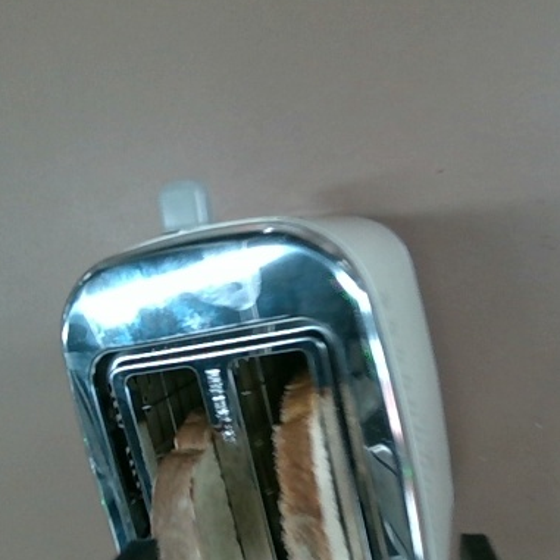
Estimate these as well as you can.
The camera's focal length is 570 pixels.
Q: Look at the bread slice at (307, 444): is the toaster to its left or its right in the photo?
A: left
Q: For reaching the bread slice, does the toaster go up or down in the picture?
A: down
